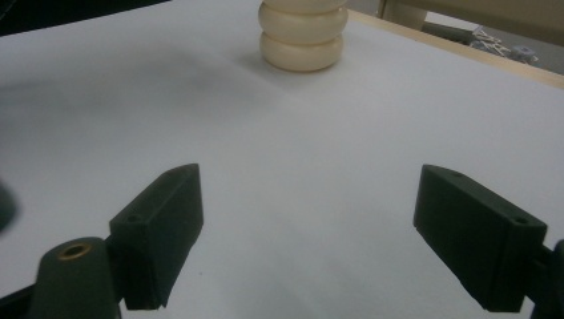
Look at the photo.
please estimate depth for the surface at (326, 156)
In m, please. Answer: About 0.244 m.
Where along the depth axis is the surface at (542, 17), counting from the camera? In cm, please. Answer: 126.6 cm, roughly.
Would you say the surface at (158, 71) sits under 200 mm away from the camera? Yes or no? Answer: no
